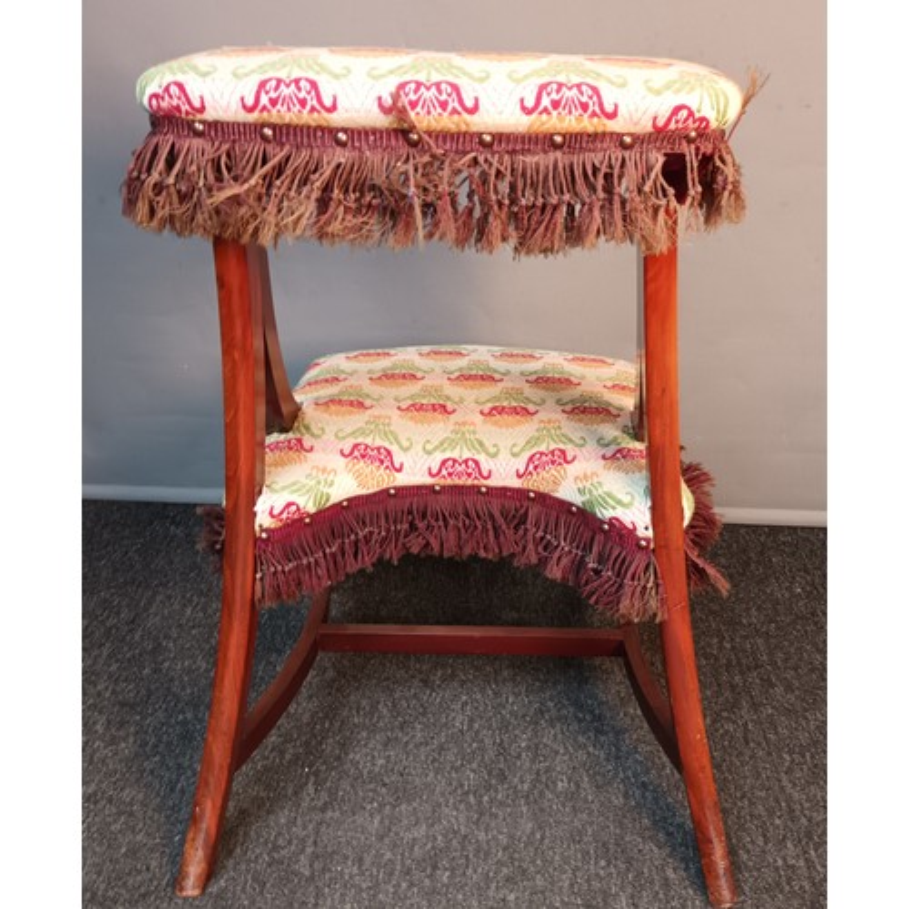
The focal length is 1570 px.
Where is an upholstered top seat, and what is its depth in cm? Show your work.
Position in the image: (435, 146)
Edge pixels: (146, 146), (729, 151)
Size in the image = √((729 - 146)² + (151 - 146)²) = 583 px
Real size ≈ 45.3 cm
Distance = focal length × real size / size in the image = 1570 × 45.3 / 583 = 122.0 cm
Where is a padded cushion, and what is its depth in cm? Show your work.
Position in the image: (442, 91)
Edge pixels: (142, 80), (737, 97)
Size in the image = √((737 - 142)² + (97 - 80)²) = 595 px
Real size ≈ 45.6 cm
Distance = focal length × real size / size in the image = 1570 × 45.6 / 595 = 120.3 cm
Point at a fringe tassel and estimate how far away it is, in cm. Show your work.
Position in the image: (433, 188)
Edge pixels: (128, 182), (744, 199)
Size in the image = √((744 - 128)² + (199 - 182)²) = 616 px
Real size ≈ 48.1 cm
Distance = focal length × real size / size in the image = 1570 × 48.1 / 616 = 122.6 cm
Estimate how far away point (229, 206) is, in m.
1.24
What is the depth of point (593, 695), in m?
1.74
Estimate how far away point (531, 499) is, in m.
1.48
